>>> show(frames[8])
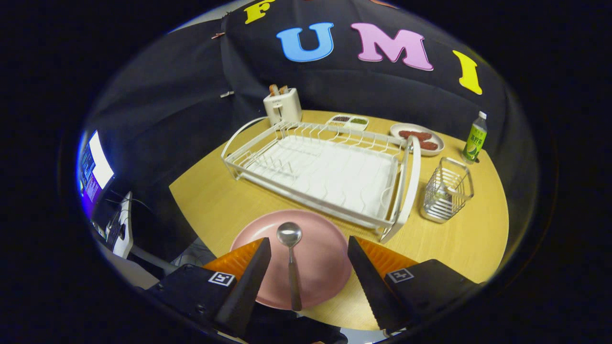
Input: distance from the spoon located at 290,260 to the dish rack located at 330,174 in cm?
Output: Going straight from the spoon located at 290,260 to the dish rack located at 330,174 covers 22.7 centimetres.
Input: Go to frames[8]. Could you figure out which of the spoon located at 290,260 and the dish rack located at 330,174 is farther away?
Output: Of the spoon located at 290,260 and the dish rack located at 330,174, the more distant from the viewpoint is the dish rack.
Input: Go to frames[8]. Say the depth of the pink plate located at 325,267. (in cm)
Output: The scene depth at the pink plate located at 325,267 is 20.2 centimetres.
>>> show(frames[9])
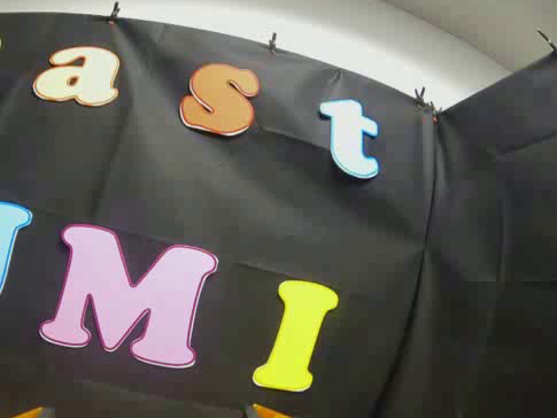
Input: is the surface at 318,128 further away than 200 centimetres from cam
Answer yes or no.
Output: No
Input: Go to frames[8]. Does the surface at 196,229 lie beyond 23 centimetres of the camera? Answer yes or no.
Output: Yes
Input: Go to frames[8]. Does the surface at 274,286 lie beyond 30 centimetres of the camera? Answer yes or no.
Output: No
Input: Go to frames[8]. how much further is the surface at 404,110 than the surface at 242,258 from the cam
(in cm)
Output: Subtracting the depth of the surface at 242,258 from that of the surface at 404,110 gives 47.2 centimetres.
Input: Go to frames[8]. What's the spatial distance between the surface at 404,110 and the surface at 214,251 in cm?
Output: In the real scene, the surface at 404,110 and the surface at 214,251 are separated by 89.5 centimetres, point to point.
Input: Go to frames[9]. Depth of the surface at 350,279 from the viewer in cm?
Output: The distance from the camera to the surface at 350,279 comes out to 92.0 centimetres.
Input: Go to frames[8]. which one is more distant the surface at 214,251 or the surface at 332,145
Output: Between the surface at 214,251 and the surface at 332,145, the more distant from the lens is the surface at 332,145.
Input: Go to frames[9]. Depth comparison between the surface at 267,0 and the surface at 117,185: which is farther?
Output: From the camera's viewpoint, the farther of the surface at 267,0 and the surface at 117,185 is the surface at 267,0.
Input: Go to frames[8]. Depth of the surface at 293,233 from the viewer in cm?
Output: From the lens, the surface at 293,233 is about 25.4 centimetres away.
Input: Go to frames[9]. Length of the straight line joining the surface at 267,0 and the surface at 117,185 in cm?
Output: distance from the surface at 267,0 to the surface at 117,185 is roughly 102.0 centimetres
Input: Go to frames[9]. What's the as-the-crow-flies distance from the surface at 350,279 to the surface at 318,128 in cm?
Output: The segment joining the surface at 350,279 and the surface at 318,128 has a length of 46.7 centimetres.
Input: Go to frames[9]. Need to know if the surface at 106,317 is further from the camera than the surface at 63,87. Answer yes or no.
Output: No
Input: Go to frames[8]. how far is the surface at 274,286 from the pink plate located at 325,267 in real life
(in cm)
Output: The pink plate located at 325,267 and the surface at 274,286 are 8.9 centimetres apart.
